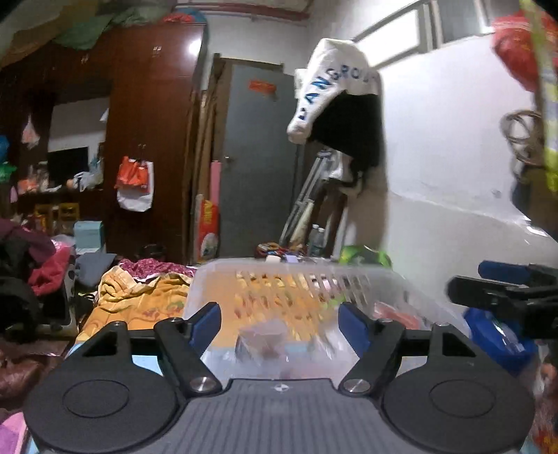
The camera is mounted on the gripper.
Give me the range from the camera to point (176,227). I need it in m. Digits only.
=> 2.15
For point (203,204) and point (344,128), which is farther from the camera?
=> point (203,204)
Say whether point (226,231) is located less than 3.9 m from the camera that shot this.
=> Yes
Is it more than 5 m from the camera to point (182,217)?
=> No
